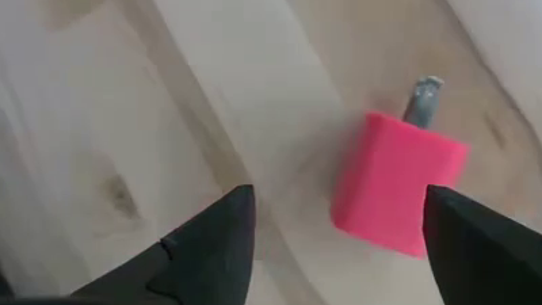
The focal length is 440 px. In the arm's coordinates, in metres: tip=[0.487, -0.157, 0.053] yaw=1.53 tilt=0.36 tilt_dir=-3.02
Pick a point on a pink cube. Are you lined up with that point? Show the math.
Pink cube: pixel (397, 182)
Spot straight below the gripper: (345, 185)
Gap right in the picture ≈ 0.017 m
Gap up in the picture ≈ 0.002 m
Picture right, in the arm's axes = (cos(yaw), sin(yaw)) = (cos(1.53), sin(1.53)) = (0.041, 0.999)
Picture up, in the arm's axes = (-sin(yaw), cos(yaw)) = (-0.999, 0.041)
Move = gap right · picture right + gap up · picture up = 0.017 · (0.041, 0.999) + 0.002 · (-0.999, 0.041) = (-0.001, 0.017) m
Target = tip + move = (0.487, -0.157) + (-0.001, 0.017) = (0.486, -0.140) m
Distance to move = √((-0.001)² + 0.017²) = 0.017 m
Lined up (within 0.02 m)? 0.017 < 0.02, so yes
